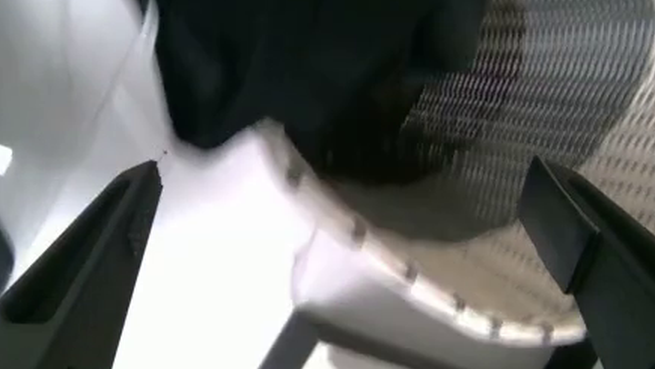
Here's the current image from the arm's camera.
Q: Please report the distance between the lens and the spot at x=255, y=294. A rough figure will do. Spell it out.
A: Eighty-one centimetres
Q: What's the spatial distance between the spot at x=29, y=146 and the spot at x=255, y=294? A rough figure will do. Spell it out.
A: Forty centimetres
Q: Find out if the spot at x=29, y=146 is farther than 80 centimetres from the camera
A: No
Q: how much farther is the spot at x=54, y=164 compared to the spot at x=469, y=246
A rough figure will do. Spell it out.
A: Fourteen centimetres
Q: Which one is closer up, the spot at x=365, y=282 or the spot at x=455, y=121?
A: The spot at x=455, y=121
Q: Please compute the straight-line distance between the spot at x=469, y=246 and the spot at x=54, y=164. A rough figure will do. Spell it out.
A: Fifty centimetres
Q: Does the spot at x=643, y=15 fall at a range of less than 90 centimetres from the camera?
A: Yes
